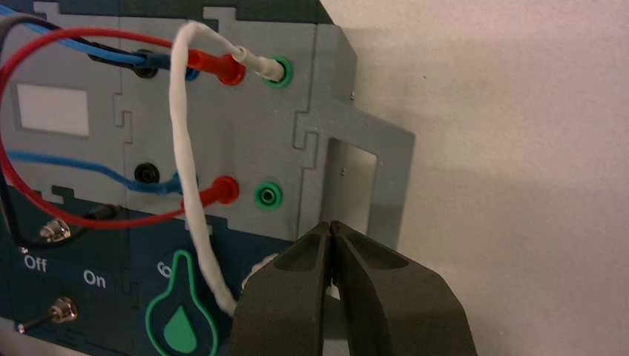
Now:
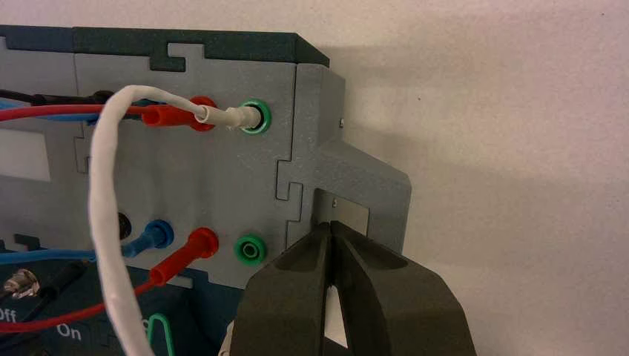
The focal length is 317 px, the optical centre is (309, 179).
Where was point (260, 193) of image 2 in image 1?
[279, 143]
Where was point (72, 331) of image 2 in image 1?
[97, 279]
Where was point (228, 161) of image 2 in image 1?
[251, 113]
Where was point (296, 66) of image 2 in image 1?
[316, 26]
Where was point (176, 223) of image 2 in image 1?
[201, 171]
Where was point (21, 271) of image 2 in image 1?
[56, 220]
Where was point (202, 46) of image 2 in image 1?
[234, 9]
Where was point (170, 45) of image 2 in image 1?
[205, 9]
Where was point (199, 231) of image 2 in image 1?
[222, 178]
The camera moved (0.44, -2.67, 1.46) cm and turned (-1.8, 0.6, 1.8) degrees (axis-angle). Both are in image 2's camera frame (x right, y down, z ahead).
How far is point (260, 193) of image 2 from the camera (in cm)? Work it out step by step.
Same point in image 1: (279, 143)
Lens distortion: small
With the camera's turn undone = (279, 143) rotated by (1.8, -0.6, -1.8) degrees = (274, 134)
Parallax in y = 134 - 193 = -59 px
Pixels from centre = 134 - 179 = -45 px
Depth = (focal length * move down - pixels from centre * move ahead) / parallax = (317 * (-2.67) - (-45) * 1.46) / (-59) = (-846.39 - (-65.7)) / (-59) = -780.69 / (-59) = 13.2 cm
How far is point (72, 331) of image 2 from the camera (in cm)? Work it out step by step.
Same point in image 1: (97, 279)
Lens distortion: small
With the camera's turn undone = (97, 279) rotated by (1.8, -0.6, -1.8) degrees = (97, 275)
Parallax in y = 275 - 331 = -56 px
Pixels from centre = 275 - 179 = 96 px
Depth = (focal length * move down - pixels from centre * move ahead) / parallax = (317 * (-2.67) - 96 * 1.46) / (-56) = (-846.39 - 140.16) / (-56) = -986.55 / (-56) = 17.6 cm
